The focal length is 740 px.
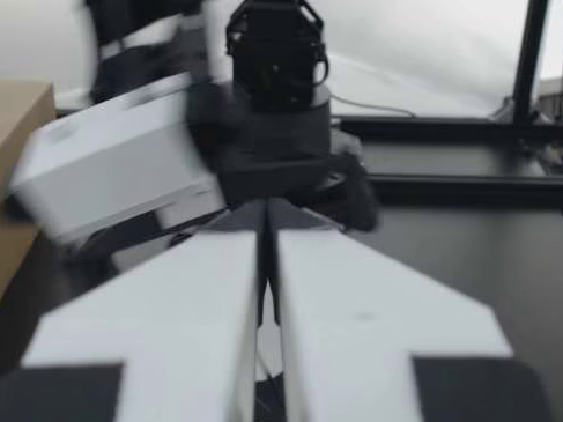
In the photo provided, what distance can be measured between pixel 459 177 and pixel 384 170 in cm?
8.4

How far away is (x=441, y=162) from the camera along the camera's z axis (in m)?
0.843

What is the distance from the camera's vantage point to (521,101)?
90.0cm

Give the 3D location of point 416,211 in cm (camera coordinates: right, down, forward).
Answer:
(13.7, 0.0, 74.7)

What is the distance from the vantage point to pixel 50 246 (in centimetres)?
67.6

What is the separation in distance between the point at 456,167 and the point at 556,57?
0.403 m

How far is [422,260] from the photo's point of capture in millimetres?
670

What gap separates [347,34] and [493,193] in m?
0.339

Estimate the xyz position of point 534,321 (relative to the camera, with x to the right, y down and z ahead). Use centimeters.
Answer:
(20.4, 8.9, 59.8)

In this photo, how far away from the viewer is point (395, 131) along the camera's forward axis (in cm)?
90.3

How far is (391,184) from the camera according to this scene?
2.549ft

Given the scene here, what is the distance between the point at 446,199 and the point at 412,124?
16.3cm

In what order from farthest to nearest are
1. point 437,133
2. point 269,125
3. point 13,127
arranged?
point 437,133 → point 269,125 → point 13,127

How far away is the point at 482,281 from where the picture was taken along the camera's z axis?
25.38 inches

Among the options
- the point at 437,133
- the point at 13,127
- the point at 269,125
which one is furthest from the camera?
the point at 437,133

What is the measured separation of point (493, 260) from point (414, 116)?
306 millimetres

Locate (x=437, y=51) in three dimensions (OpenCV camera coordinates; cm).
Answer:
(20.3, -20.8, 95.6)

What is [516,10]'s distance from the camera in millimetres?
884

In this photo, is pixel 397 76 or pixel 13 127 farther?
pixel 397 76

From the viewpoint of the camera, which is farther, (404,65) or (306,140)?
(404,65)

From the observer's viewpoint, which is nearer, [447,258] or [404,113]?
[447,258]

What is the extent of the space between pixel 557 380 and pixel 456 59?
1.711ft

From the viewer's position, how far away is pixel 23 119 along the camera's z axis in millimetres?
637
